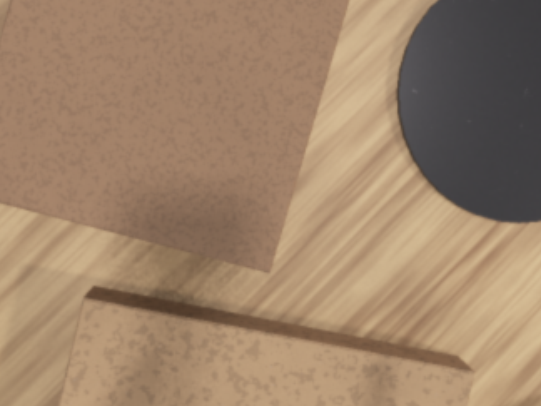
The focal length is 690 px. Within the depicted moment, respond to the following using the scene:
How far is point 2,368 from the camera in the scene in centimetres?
27.1

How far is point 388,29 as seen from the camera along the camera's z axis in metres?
0.268

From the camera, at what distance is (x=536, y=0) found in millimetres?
267

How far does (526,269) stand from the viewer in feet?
0.923

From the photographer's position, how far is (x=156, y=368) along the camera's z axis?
25.3 centimetres

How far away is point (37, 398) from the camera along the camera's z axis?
27.3cm

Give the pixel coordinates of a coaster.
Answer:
[518,94]

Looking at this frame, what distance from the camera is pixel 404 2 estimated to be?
0.268 meters

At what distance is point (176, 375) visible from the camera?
0.254 metres
